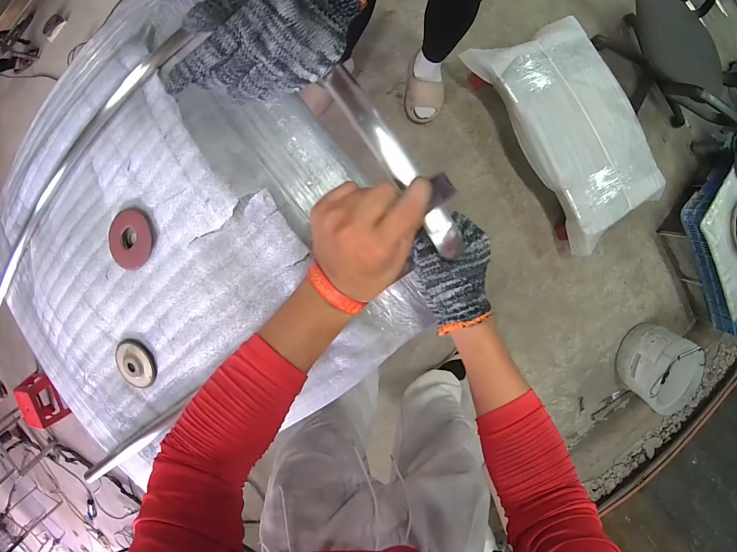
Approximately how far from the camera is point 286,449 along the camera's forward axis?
0.66 metres

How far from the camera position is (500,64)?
858 millimetres

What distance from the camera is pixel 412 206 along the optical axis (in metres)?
0.24

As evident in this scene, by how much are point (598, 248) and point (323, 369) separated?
1.18 m

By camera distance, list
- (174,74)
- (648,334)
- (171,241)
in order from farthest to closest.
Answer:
(648,334), (171,241), (174,74)

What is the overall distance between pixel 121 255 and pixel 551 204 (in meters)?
1.18

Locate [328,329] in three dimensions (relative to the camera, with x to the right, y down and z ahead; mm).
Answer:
(-35, 46, 303)

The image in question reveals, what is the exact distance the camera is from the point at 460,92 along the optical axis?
1.05 meters

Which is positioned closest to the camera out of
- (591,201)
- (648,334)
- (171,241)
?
(171,241)

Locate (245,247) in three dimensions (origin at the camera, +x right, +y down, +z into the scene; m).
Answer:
(-0.145, -0.035, 0.399)

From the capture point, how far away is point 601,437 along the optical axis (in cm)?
121.6

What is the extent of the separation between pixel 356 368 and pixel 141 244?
12.89 inches

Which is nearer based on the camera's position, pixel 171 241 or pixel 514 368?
pixel 514 368

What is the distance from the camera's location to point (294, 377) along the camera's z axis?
0.29 meters

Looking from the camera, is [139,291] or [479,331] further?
[139,291]

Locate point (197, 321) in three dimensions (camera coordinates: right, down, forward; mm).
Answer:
(-219, 55, 412)

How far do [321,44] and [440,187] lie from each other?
5.99 inches

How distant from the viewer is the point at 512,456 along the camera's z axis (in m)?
0.29

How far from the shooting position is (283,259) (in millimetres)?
393

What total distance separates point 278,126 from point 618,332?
1.50 meters

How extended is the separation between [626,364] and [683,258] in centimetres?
52.0

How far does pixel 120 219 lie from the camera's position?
39.2 centimetres

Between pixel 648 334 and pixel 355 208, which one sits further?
pixel 648 334
